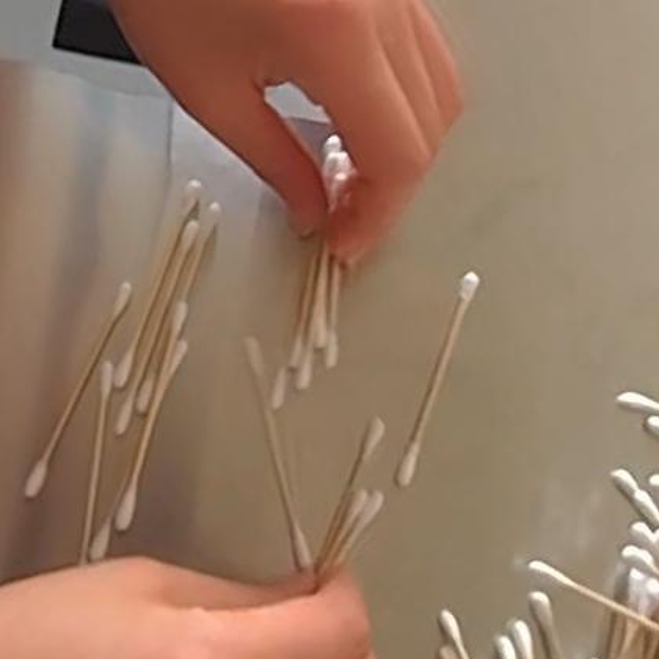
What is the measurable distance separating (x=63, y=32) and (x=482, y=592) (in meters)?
0.229

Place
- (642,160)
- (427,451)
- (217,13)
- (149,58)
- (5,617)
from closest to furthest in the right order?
(5,617), (217,13), (149,58), (427,451), (642,160)

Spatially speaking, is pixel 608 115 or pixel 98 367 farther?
pixel 608 115

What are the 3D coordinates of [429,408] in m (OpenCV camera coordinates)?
(0.031, 0.025, 0.323)

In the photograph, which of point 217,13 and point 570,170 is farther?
point 570,170

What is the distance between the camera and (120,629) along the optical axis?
23.2 cm

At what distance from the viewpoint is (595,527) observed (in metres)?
0.327

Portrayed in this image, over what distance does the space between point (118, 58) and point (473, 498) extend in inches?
7.30

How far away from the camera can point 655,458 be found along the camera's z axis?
0.330 m

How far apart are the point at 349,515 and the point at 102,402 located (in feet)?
0.277

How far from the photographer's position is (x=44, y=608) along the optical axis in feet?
0.791

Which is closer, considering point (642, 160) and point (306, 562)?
point (306, 562)

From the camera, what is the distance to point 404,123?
0.899ft

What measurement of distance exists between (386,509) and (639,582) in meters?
0.077

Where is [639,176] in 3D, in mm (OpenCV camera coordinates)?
(105, -52, 352)

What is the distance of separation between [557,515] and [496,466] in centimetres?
2.5

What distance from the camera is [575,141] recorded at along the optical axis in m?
0.353

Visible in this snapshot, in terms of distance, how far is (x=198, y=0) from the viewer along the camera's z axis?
0.865 feet

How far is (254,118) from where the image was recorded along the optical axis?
0.973ft

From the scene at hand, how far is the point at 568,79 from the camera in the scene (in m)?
0.360

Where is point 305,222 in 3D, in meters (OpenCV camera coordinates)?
(-0.008, -0.035, 0.326)

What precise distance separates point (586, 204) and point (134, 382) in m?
0.163

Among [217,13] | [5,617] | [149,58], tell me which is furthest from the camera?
[149,58]
